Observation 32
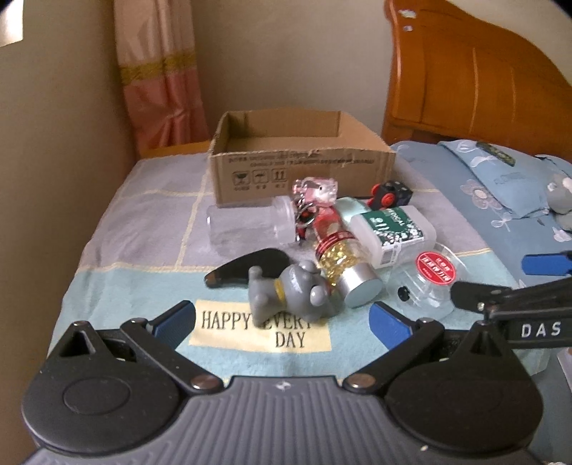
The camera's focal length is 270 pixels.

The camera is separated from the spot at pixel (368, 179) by 35.5 centimetres.
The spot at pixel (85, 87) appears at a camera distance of 45.2 centimetres.
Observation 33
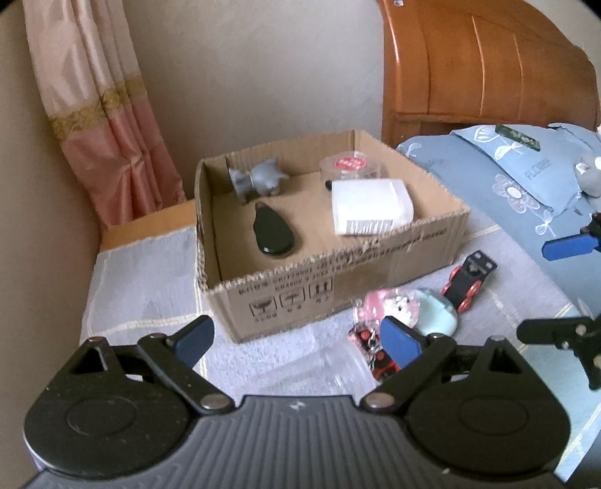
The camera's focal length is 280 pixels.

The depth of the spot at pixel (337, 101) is 84.9 centimetres.
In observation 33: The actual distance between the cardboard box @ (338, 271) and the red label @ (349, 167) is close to 18.2 centimetres.
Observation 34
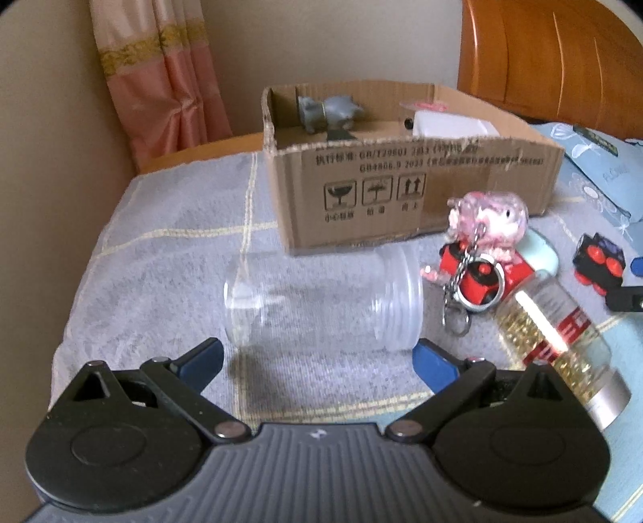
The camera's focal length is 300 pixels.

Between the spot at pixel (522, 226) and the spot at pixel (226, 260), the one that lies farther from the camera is the spot at pixel (226, 260).
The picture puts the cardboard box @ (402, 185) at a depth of 18.3 centimetres.
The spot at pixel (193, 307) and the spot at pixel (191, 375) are 8.7 centimetres apart.
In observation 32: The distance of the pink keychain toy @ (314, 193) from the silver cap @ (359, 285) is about 12.9 centimetres.
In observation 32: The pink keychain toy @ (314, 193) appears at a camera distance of 30.2 centimetres.
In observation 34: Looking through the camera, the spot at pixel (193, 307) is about 18.2 centimetres away.
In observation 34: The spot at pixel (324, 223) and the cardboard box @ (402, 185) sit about 5.6 centimetres from each other.
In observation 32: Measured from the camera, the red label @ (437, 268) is 22.5 centimetres away.
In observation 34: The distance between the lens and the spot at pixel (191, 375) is 10.2 centimetres.
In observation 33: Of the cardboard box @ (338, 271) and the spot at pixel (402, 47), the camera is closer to the cardboard box @ (338, 271).
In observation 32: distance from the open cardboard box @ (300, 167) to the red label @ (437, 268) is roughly 20.4 centimetres
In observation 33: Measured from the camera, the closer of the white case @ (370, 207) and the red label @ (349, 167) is the white case.
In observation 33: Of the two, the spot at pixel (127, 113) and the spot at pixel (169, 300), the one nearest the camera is the spot at pixel (169, 300).
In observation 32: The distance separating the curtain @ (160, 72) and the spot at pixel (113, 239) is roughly 54.4 centimetres.
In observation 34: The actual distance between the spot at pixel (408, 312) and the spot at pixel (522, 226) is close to 10.3 centimetres.
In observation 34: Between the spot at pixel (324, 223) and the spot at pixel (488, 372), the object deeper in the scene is the spot at pixel (324, 223).
